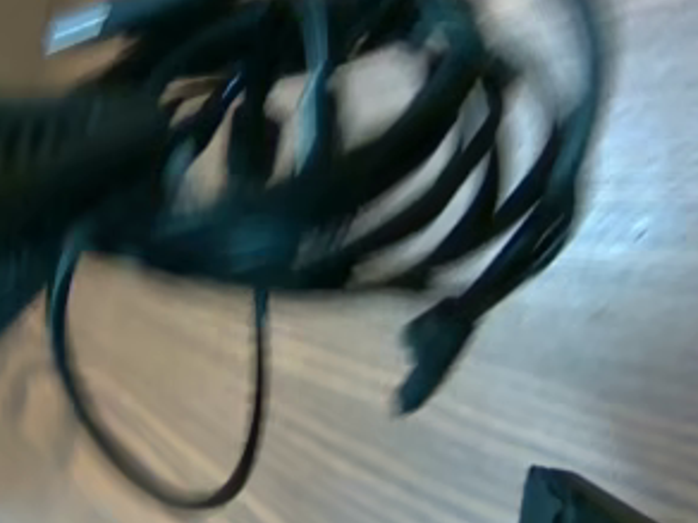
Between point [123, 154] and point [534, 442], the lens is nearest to point [123, 154].
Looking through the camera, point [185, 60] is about six inches away.
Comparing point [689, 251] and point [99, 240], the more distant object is point [689, 251].
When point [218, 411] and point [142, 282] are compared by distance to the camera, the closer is point [218, 411].
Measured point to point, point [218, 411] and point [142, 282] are five inches apart.
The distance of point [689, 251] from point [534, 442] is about three inches.
